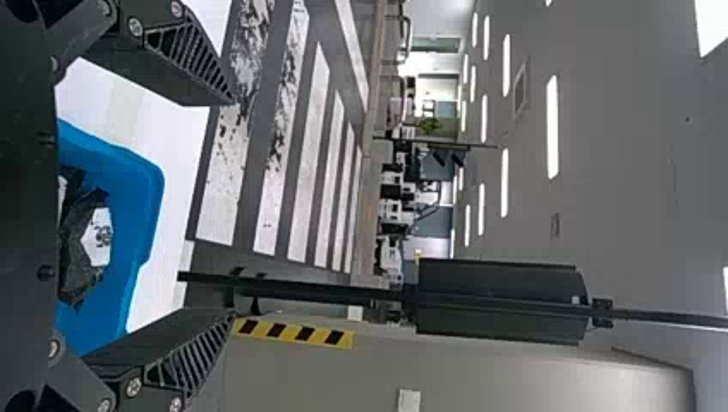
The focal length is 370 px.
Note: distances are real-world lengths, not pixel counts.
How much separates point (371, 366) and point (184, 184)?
1.928 metres

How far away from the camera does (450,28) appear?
8646mm

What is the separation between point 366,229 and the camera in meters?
7.483

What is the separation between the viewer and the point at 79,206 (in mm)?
393

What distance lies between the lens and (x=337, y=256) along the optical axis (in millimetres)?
5518

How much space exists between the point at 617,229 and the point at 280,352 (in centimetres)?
269.9

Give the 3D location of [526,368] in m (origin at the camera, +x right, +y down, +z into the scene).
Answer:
(0.909, 0.954, 2.151)

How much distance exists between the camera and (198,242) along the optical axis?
1997mm

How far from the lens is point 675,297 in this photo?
2.213 m

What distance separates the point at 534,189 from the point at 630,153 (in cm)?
238.8

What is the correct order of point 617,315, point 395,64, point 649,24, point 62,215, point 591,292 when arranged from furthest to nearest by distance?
point 395,64
point 591,292
point 649,24
point 617,315
point 62,215

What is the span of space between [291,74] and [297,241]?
154.4 cm

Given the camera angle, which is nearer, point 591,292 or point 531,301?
point 531,301

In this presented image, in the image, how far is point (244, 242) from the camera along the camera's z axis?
8.321 ft

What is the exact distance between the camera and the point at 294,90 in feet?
10.793

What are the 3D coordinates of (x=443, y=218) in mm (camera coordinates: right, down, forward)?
(1862, 369, 9395)

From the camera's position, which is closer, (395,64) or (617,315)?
(617,315)

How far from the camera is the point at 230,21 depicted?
2.161 metres

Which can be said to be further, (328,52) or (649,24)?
(328,52)

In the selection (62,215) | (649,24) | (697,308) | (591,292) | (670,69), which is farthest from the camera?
(591,292)

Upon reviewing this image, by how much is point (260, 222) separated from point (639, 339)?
279.5 centimetres

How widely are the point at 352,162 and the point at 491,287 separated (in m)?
4.832

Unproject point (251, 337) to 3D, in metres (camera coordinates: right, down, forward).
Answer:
(-0.751, 0.847, 2.360)
